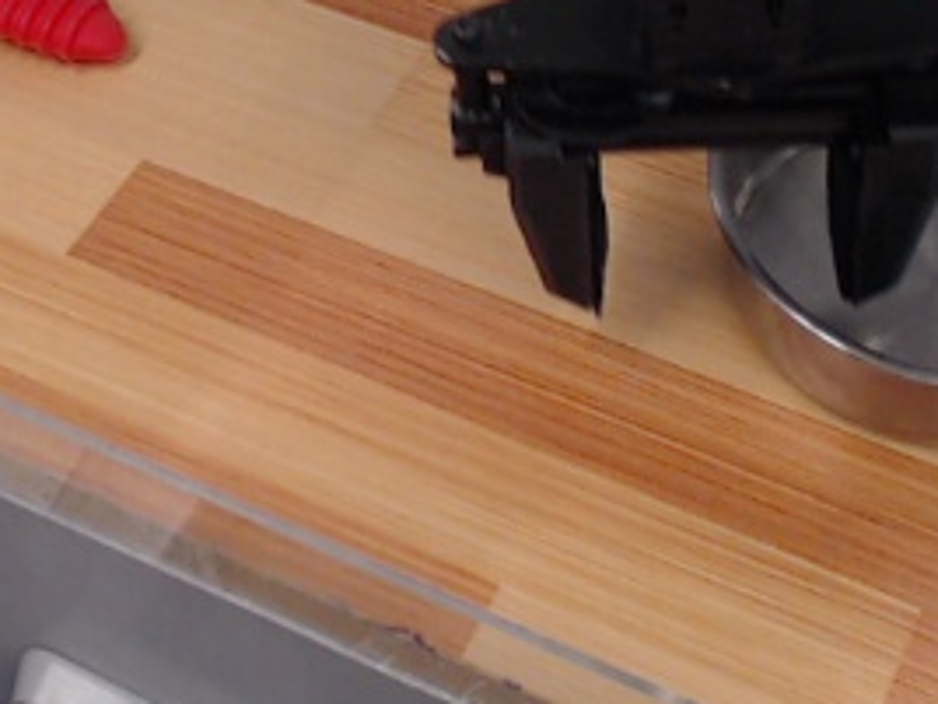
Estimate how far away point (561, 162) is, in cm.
38.6
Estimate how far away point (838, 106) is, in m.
0.388
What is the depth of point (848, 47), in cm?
37.3
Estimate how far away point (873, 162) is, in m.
0.383
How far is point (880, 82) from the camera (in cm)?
39.0
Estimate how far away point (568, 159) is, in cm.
38.6
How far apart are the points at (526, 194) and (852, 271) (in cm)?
6.9
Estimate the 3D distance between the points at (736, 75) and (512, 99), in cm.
4.2
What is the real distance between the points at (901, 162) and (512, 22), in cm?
7.4
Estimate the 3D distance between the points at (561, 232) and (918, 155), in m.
0.067
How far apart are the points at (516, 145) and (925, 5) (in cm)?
7.7
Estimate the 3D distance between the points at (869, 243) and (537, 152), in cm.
6.8
